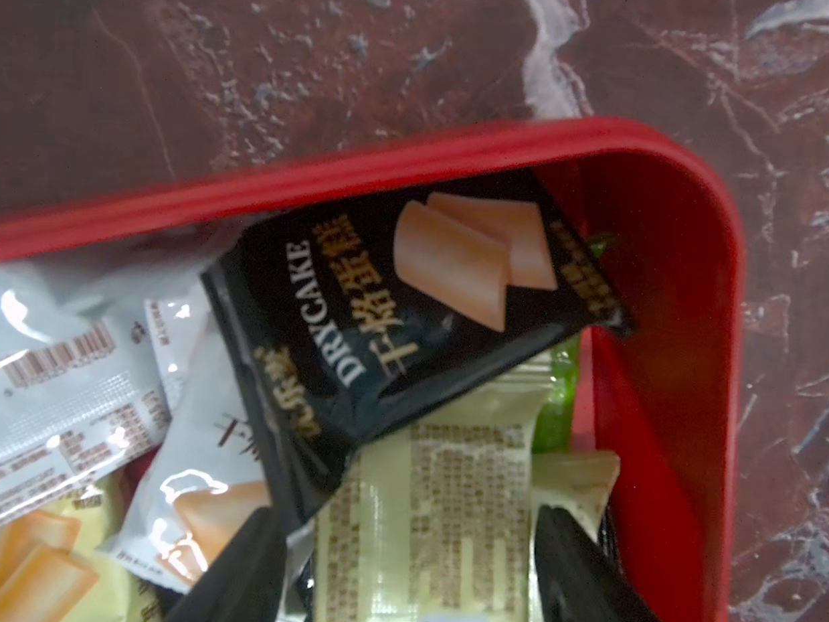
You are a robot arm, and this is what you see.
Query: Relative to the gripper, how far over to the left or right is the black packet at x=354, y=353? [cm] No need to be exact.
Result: left: 1 cm
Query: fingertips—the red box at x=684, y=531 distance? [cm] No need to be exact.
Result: 6 cm
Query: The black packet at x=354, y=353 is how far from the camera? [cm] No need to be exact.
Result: 8 cm
